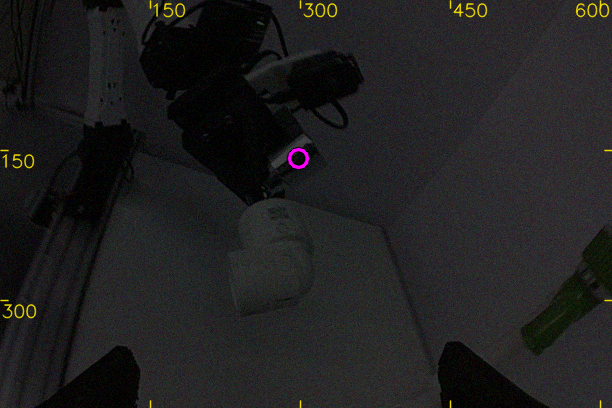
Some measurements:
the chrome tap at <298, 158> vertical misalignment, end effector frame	up: 0.8 centimeters
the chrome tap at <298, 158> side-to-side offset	right: 0.4 centimeters
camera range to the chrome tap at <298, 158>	21.9 centimeters
